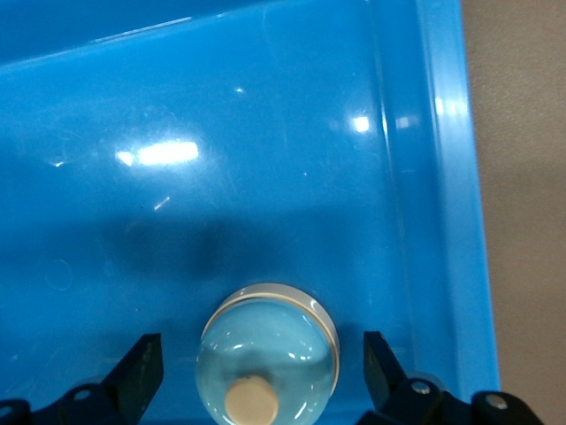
Is it point (289, 194) or point (373, 358) that's farther from the camera?
A. point (373, 358) B. point (289, 194)
Answer:
B.
Can you tell if the light blue bell @ (268, 358) is more than 70 millimeters away from the camera?
A. No B. Yes
Answer:
B.
Estimate, in the real 3D scene, the distance from point (373, 358) to the light blue bell @ (268, 358).
A. 26 millimeters B. 17 millimeters C. 41 millimeters
Answer:
C.
Let me know the depth of point (487, 151).
A. 146 millimeters B. 73 millimeters C. 291 millimeters
Answer:
A.
Point (236, 376) and point (112, 286): which is further from the camera?
A. point (112, 286) B. point (236, 376)
Answer:
A.
What's the depth to point (403, 383)?
A. 50 millimeters B. 107 millimeters
Answer:
B.
